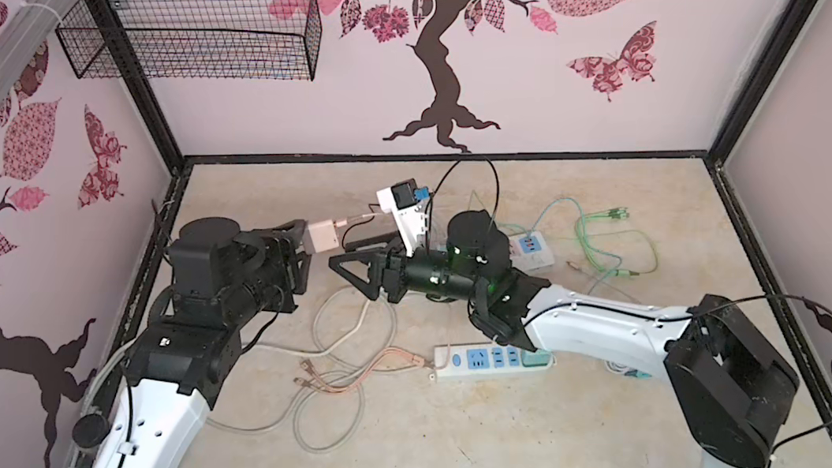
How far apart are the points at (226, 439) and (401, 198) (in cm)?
47.9
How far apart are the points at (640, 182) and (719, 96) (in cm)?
24.9
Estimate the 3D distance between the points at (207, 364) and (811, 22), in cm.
109.5
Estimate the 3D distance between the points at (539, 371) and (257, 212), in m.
0.625
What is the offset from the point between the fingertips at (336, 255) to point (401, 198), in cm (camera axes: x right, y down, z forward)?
8.9, -7.4, -5.0
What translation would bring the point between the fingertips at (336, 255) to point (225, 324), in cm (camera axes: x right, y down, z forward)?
-7.5, 5.1, -20.7
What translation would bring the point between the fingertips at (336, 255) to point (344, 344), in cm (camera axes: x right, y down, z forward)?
-1.7, 16.4, 19.5
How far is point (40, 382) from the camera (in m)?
0.836
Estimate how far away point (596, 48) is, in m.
1.094
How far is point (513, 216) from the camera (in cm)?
114.2
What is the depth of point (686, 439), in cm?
85.7
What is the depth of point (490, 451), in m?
0.856
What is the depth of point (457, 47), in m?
1.089
